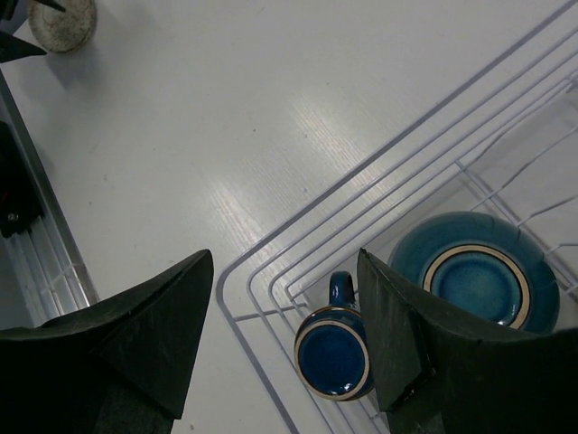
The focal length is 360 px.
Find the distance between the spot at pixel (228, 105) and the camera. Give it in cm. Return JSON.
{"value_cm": 43.0}
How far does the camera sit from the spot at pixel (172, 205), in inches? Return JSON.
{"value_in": 16.9}
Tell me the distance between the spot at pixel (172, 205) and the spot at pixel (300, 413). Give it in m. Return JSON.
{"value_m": 0.268}
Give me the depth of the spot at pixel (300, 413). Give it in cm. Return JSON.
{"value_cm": 33.0}
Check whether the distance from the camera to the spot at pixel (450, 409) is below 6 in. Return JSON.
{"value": true}
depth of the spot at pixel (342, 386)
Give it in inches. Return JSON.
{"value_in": 8.9}
